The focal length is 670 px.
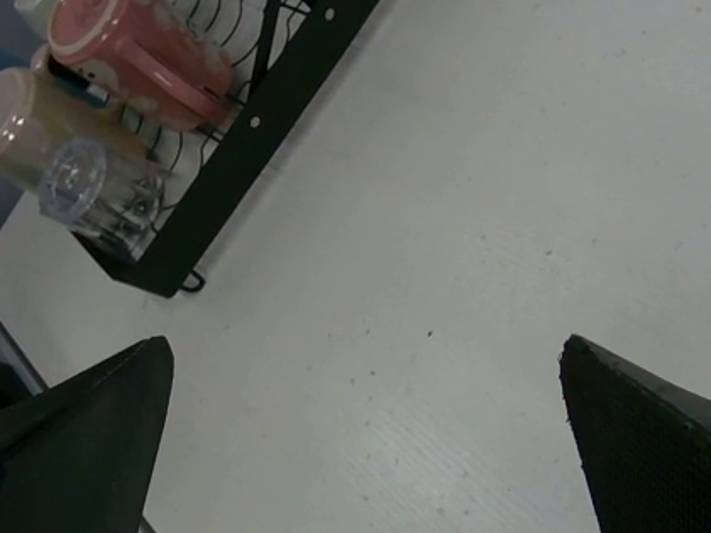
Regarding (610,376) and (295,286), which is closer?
(610,376)

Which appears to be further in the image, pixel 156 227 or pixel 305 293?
pixel 156 227

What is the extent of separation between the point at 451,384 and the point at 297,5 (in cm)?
33.8

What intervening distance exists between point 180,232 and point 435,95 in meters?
0.208

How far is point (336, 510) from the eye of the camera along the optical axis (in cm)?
41.2

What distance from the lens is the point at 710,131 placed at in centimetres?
36.4

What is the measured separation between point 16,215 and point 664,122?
628mm

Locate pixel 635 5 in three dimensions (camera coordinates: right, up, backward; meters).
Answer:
(0.177, 0.164, -0.410)

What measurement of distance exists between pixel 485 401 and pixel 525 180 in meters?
0.139

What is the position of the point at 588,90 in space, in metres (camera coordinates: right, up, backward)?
(0.145, 0.110, -0.409)

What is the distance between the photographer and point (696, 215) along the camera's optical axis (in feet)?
1.163

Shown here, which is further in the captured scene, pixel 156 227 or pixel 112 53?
pixel 156 227

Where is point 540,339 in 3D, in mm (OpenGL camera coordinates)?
(106, -41, -378)

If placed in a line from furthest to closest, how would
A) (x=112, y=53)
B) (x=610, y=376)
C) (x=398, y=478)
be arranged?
1. (x=112, y=53)
2. (x=398, y=478)
3. (x=610, y=376)

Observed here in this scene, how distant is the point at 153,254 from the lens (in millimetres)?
476

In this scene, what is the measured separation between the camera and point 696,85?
0.375 meters

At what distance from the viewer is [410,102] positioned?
1.570ft

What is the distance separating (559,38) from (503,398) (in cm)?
23.7

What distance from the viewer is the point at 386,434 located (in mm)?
410

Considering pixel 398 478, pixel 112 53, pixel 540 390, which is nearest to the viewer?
pixel 540 390

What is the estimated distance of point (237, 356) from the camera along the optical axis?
19.26 inches

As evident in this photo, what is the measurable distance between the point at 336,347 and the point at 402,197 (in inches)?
4.40

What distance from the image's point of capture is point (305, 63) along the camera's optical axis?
0.481 metres
